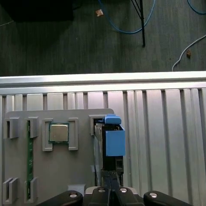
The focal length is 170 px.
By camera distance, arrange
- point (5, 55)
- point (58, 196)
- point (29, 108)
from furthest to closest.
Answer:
point (5, 55) → point (29, 108) → point (58, 196)

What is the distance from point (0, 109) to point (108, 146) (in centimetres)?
24.9

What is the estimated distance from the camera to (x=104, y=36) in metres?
1.197

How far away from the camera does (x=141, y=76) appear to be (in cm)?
34.8

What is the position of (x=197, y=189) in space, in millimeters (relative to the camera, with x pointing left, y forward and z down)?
(-186, 336, 171)

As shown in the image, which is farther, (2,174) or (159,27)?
(159,27)

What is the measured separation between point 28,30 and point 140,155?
3.808ft

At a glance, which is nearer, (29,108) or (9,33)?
(29,108)

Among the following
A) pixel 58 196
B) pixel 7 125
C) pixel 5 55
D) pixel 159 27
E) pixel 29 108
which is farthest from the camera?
pixel 159 27

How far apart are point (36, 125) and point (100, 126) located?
0.167m

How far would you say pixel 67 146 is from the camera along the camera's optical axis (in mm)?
314

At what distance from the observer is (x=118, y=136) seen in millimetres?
175

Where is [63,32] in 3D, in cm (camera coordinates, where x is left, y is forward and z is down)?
(27.2, 116.8, -48.9)

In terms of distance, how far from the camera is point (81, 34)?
118.1cm

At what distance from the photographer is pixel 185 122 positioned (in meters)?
0.350

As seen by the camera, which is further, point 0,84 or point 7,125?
point 0,84

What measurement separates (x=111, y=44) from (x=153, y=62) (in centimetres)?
32.3

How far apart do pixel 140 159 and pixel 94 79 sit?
18.0 centimetres

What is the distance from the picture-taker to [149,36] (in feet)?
4.052

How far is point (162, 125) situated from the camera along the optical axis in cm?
34.3

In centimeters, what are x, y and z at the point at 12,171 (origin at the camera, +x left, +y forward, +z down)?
(16.6, 30.3, 12.6)

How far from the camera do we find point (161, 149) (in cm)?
33.8

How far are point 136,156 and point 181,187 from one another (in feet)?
0.356
